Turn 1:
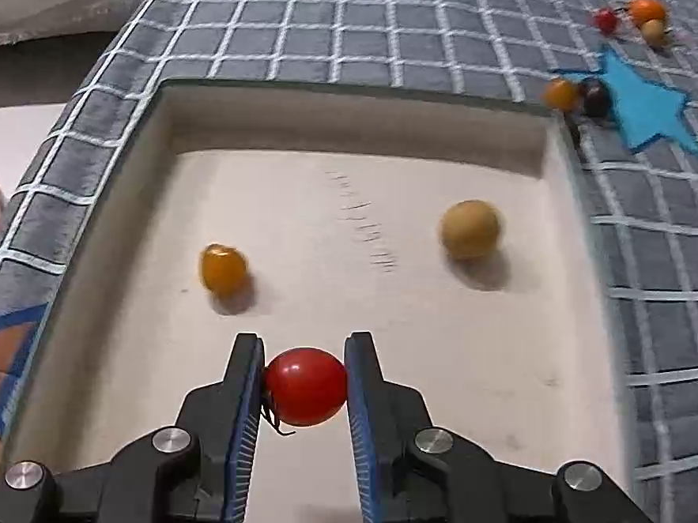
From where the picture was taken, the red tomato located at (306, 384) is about 11 cm away.
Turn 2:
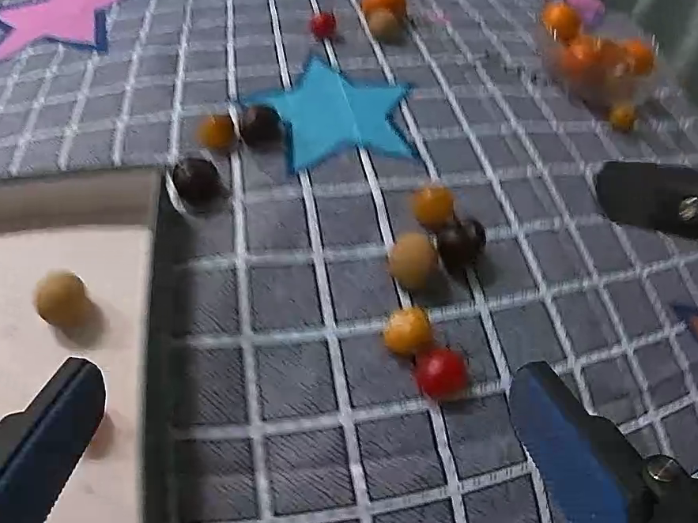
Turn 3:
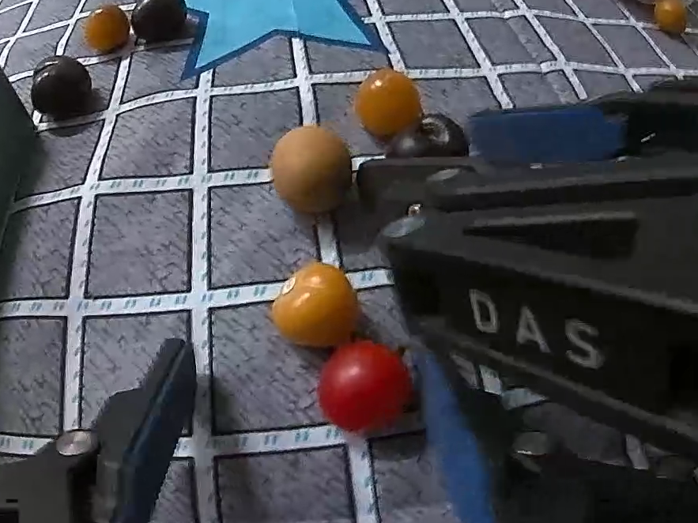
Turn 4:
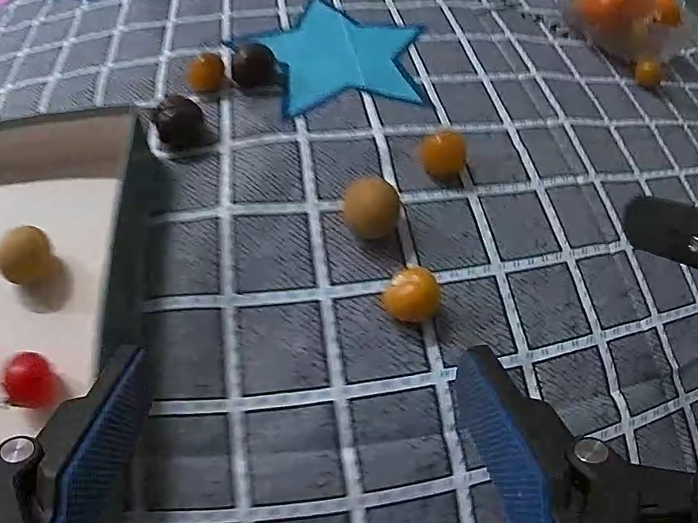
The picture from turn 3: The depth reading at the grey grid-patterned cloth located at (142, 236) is 15 cm.
